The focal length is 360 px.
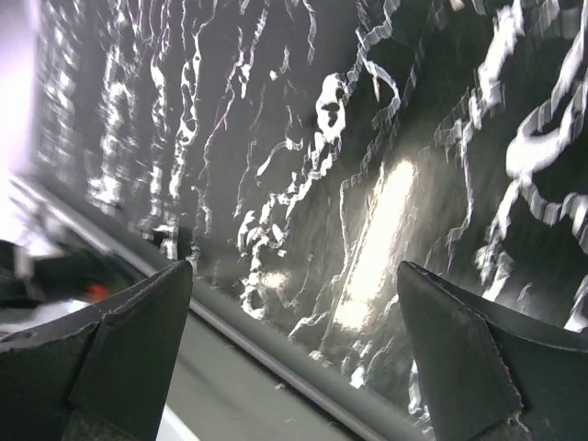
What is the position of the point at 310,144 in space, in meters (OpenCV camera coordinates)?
(0.010, -0.059, 0.267)

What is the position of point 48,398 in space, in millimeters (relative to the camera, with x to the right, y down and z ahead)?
(-45, 31, 64)

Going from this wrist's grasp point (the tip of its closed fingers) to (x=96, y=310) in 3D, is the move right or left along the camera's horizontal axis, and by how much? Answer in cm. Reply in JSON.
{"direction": "left", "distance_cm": 5.1}

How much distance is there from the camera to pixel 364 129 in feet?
0.791

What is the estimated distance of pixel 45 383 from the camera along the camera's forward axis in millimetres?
64

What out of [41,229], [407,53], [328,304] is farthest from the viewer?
[41,229]

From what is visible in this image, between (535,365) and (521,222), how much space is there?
149 millimetres

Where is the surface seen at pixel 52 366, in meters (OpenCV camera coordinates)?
(-0.045, 0.026, 0.065)

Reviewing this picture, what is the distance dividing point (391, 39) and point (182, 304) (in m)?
0.202

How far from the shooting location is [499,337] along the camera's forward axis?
0.249ft

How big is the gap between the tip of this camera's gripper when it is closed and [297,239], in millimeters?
131

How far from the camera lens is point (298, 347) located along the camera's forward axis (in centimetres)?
28.5

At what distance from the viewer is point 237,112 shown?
1.022ft

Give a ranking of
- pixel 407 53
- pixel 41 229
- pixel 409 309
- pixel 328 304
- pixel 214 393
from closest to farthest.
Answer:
pixel 409 309 < pixel 407 53 < pixel 328 304 < pixel 214 393 < pixel 41 229

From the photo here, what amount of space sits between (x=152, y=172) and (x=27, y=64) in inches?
15.00

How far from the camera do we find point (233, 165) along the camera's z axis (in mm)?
318

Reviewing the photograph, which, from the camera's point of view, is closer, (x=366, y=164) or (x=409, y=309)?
(x=409, y=309)

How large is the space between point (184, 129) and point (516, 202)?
29.5cm

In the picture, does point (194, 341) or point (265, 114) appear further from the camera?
point (194, 341)

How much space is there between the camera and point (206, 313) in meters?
0.352

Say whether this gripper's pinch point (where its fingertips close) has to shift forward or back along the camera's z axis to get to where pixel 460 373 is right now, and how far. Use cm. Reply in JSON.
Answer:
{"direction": "back", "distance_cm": 5.6}

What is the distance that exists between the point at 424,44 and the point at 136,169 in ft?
1.089

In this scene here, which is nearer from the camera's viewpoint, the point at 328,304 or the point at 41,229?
the point at 328,304

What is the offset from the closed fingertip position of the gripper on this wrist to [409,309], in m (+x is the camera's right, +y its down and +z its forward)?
(0.044, 0.013, -0.014)

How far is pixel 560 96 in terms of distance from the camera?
0.177m

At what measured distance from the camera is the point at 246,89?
30.3 centimetres

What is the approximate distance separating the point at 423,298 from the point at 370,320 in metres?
0.132
